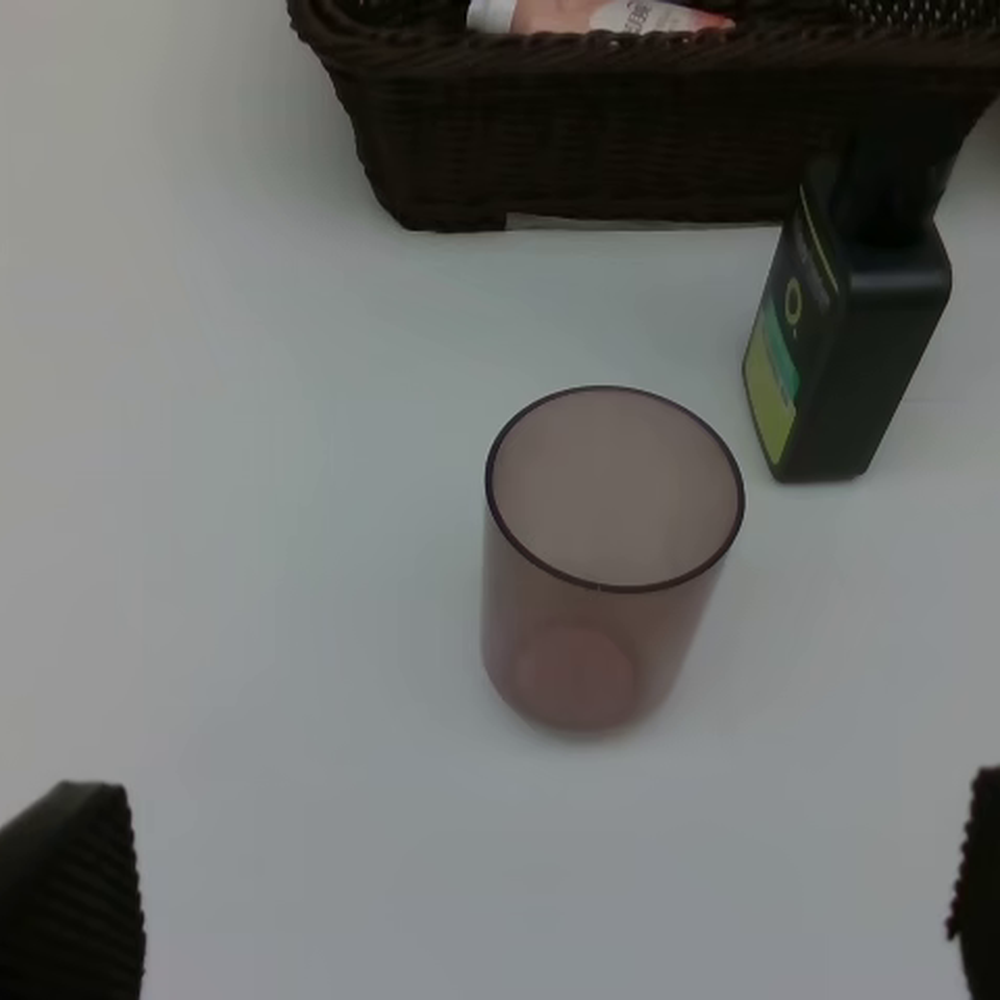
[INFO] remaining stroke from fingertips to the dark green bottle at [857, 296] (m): 0.28
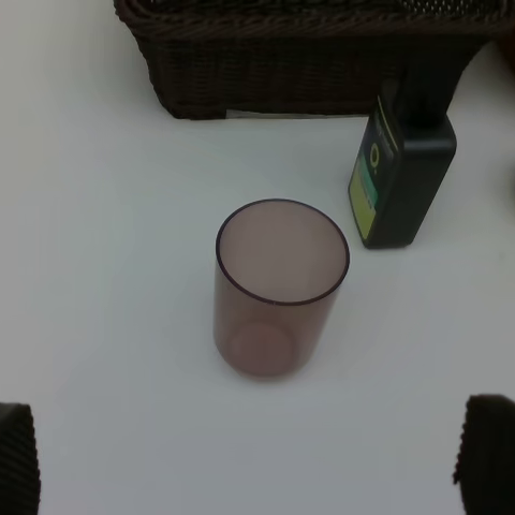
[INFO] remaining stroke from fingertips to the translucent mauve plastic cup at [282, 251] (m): 0.25
